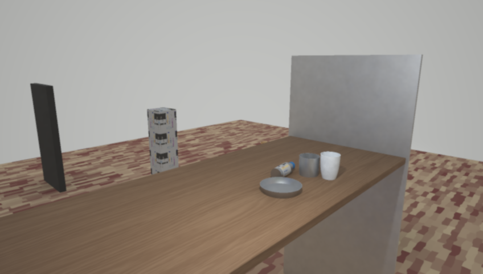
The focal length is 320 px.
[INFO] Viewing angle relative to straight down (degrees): 77°
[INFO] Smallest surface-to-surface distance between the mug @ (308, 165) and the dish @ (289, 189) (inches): 4 inches
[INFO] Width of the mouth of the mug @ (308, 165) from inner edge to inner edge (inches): 3 inches
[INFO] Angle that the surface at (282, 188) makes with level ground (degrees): 0°
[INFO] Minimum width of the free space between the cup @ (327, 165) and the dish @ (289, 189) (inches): 5 inches
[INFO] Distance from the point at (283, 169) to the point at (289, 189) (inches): 4 inches
